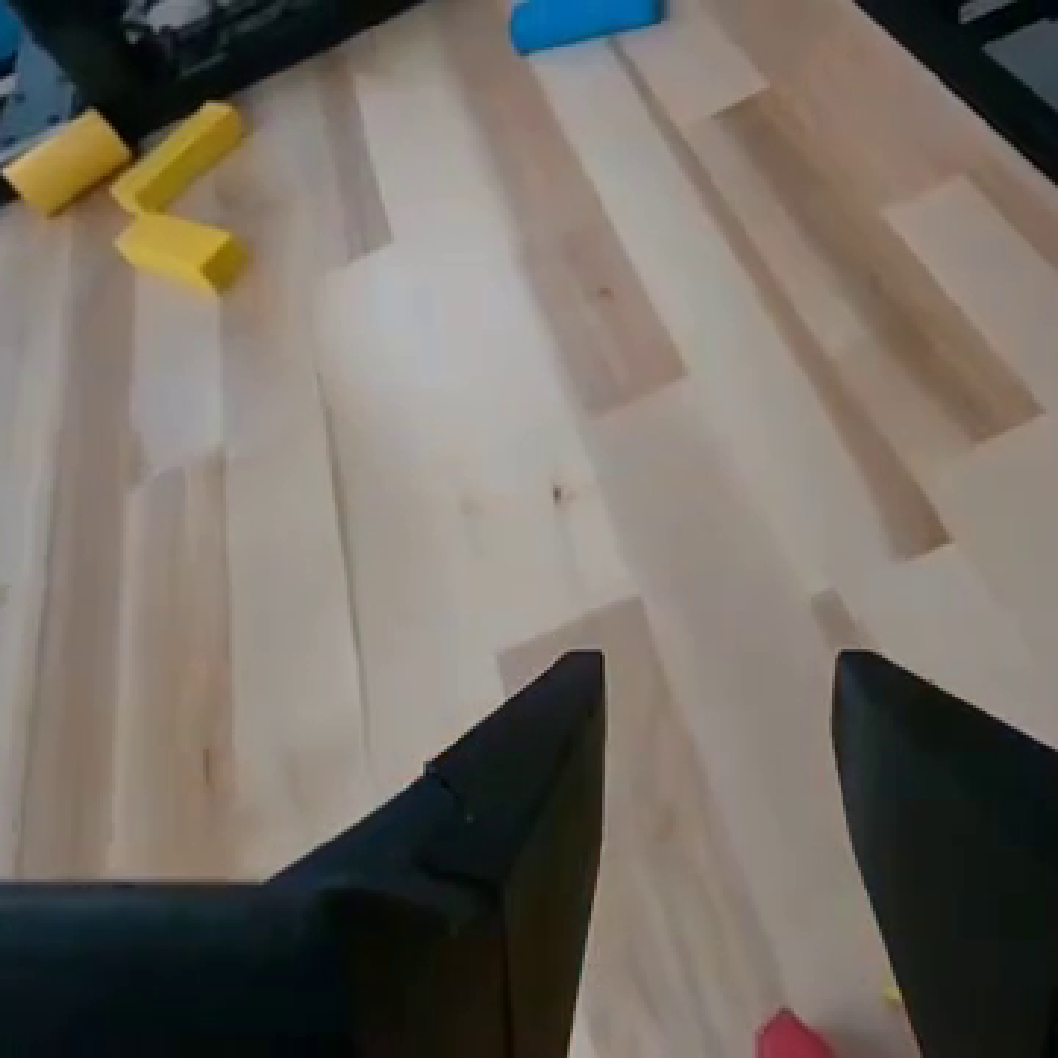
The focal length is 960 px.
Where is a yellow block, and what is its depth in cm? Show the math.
Pixel: (201, 142)
Endpoints: (128, 207), (234, 110)
Size in the image = √((234 - 128)² + (207 - 110)²) = 144 px
Physical size ≈ 7.8 cm
Depth = focal length × physical size / size in the image = 960 × 7.8 / 144 = 52.0 cm
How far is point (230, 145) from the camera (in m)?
0.52
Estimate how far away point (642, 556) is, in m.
0.29
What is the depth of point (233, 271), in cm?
44.5
